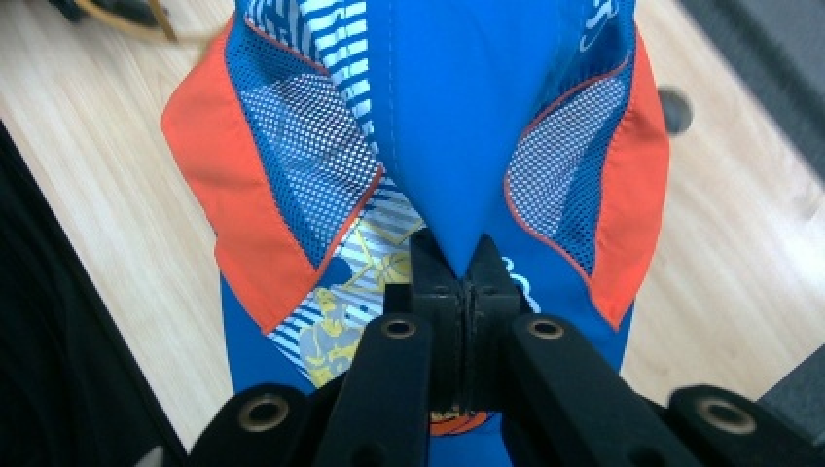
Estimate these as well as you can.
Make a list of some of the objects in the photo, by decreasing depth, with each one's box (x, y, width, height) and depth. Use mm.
- black cloth: [681, 0, 144, 179]; 1117 mm
- dark gray round object: [658, 88, 35, 48]; 403 mm
- black cloth: [0, 123, 185, 344]; 352 mm

